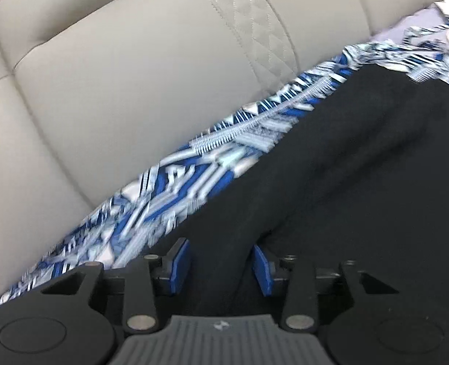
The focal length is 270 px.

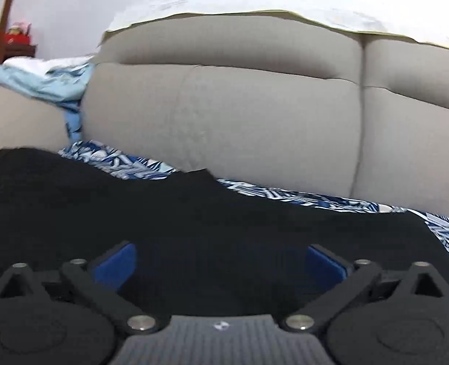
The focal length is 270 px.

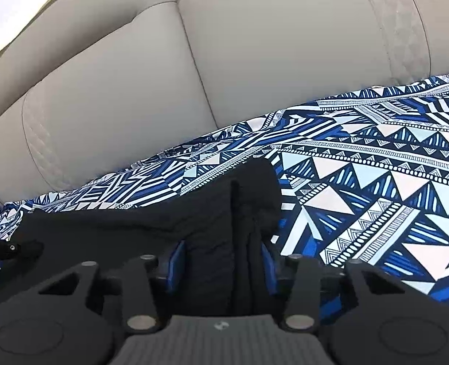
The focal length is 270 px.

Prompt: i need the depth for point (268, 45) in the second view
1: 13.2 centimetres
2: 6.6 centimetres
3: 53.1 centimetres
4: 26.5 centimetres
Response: 3

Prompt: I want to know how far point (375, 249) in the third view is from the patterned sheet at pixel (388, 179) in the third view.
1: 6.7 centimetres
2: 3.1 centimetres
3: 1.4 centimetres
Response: 1

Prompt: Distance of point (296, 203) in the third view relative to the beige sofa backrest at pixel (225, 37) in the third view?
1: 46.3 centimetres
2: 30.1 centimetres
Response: 2

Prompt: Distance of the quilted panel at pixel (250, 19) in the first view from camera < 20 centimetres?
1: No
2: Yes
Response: 1

